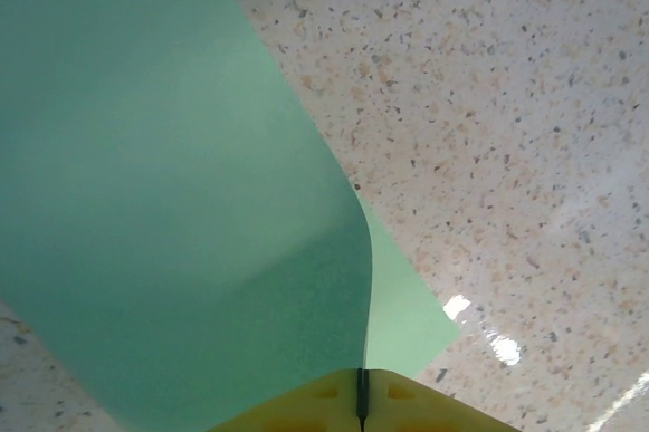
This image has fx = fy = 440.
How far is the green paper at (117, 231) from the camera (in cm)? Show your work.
Physical size ≈ 10.0 cm
Edge pixels: (10, 304), (302, 109)
Size in pixels = √((302 - 10)² + (304 - 109)²) = 351 px
Distance from the camera = focal length × physical size / size in pixels = 440 × 10.0 / 351 = 12.5 cm
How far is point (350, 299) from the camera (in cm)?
14.5
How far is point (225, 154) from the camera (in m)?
0.134
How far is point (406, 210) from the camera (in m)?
0.150
